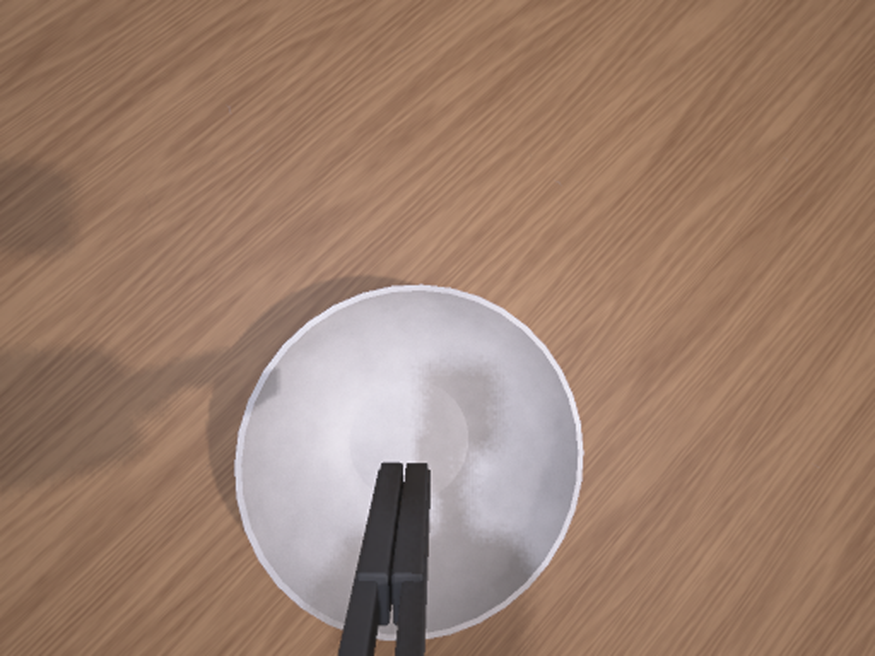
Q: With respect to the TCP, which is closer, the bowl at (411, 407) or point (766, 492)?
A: The bowl.
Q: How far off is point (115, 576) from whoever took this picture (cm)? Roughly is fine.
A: 25 centimetres.
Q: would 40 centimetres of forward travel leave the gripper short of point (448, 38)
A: No.
